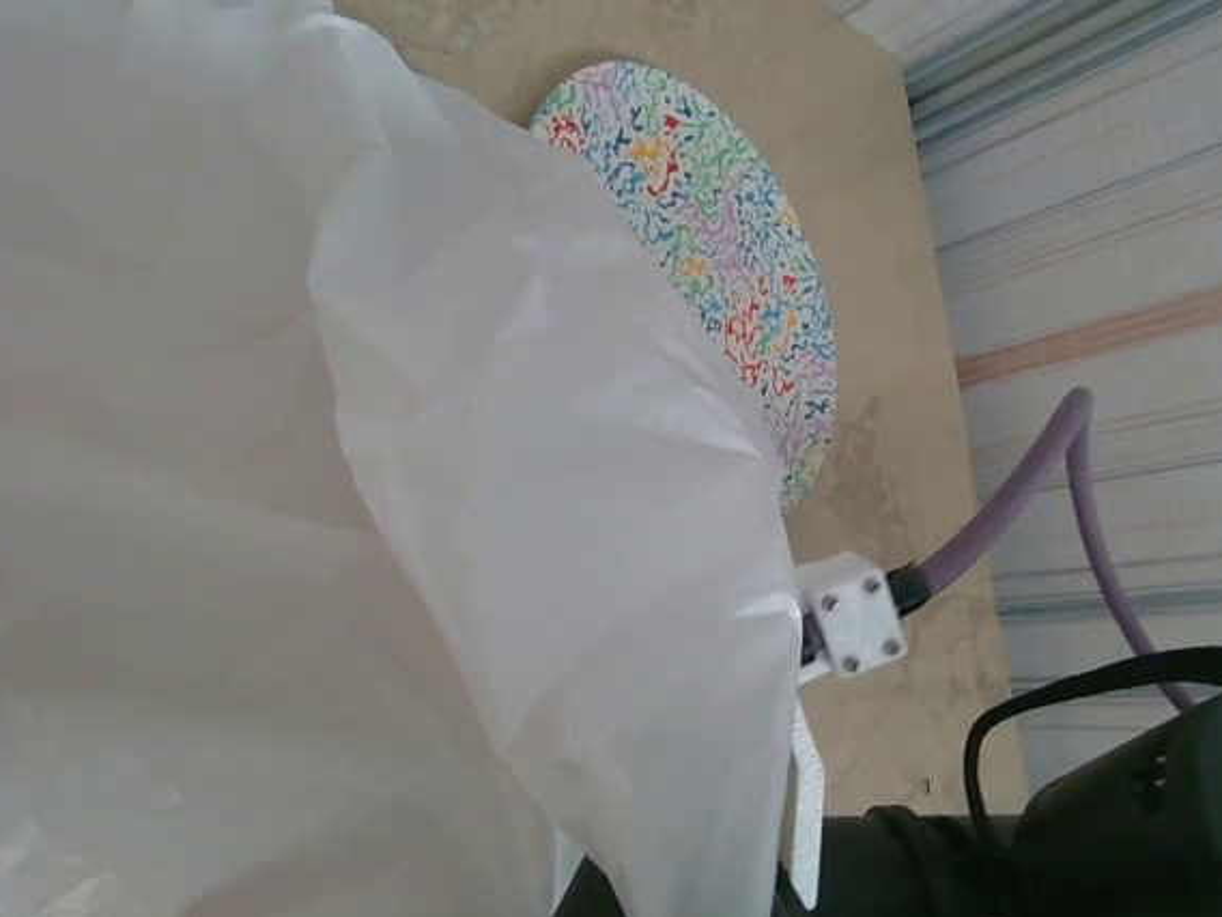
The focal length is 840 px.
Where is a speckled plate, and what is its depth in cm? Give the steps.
Pixel: (698, 192)
Opposite edges: (595, 65), (832, 420)
Apparent span = sqrt((832 - 595)^2 + (420 - 65)^2) = 427 px
Real span: about 24.4 cm
Distance = focal length * real span / apparent span = 840 * 24.4 / 427 = 48.0 cm
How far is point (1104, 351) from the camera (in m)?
0.697
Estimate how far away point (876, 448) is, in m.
0.591
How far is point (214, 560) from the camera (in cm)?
24.5
